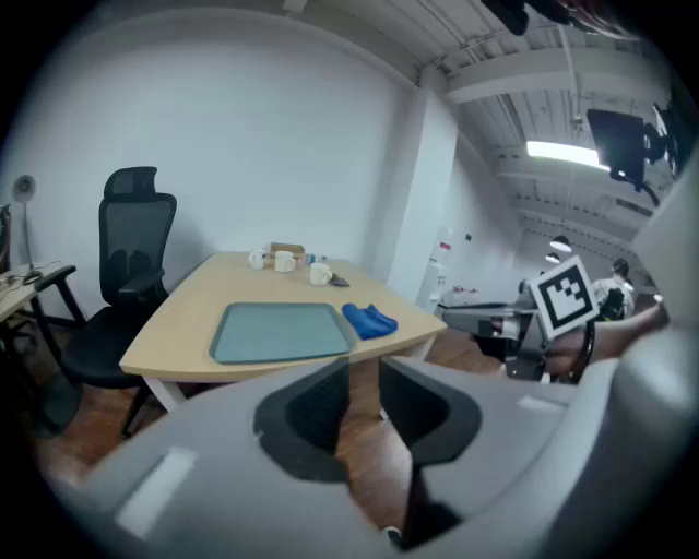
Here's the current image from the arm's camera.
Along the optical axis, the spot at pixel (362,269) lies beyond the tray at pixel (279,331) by 1.12 m.
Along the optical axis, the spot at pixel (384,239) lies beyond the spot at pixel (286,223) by 0.35 m.
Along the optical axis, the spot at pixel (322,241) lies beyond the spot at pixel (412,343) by 0.75 m.
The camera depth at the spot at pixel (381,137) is 1.14 m.
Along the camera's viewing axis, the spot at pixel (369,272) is 1.57 m out.
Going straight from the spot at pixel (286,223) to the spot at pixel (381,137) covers 1.09 m.
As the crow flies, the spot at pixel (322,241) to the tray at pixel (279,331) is 0.97 m.
